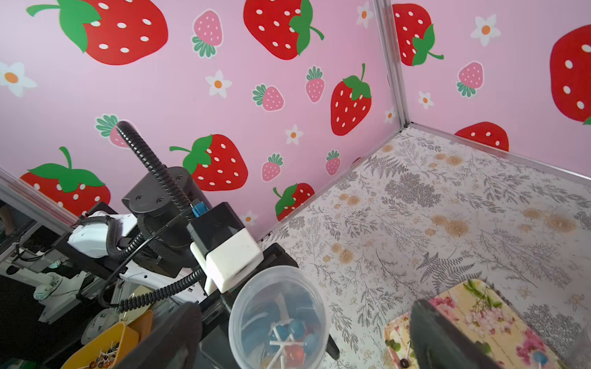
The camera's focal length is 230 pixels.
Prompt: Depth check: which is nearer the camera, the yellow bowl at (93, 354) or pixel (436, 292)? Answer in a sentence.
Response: Looking at the yellow bowl at (93, 354) and pixel (436, 292), what sits nearer the lens is pixel (436, 292).

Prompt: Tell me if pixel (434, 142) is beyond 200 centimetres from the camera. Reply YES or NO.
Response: NO

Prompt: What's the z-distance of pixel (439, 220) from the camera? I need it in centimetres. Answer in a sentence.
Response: From where the picture was taken, pixel (439, 220) is about 56.1 centimetres away.

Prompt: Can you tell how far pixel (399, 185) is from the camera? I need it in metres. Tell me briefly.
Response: Pixel (399, 185) is at a depth of 0.692 metres.

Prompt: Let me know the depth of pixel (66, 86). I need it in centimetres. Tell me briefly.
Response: The range from the camera to pixel (66, 86) is 51.3 centimetres.

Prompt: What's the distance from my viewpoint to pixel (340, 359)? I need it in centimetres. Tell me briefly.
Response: The camera sees pixel (340, 359) at a depth of 46.4 centimetres.

